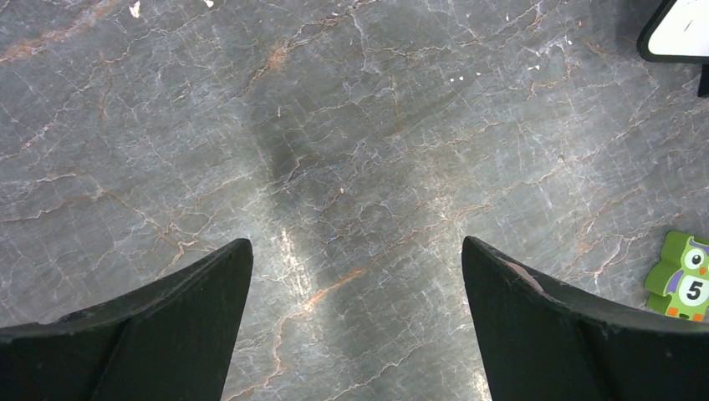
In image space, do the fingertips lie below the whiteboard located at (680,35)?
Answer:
Yes.
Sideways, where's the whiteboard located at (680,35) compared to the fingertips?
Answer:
Just about 8.8 inches right.
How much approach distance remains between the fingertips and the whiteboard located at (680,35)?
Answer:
6.4 inches along the approach axis.
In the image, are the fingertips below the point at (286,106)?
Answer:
Yes.
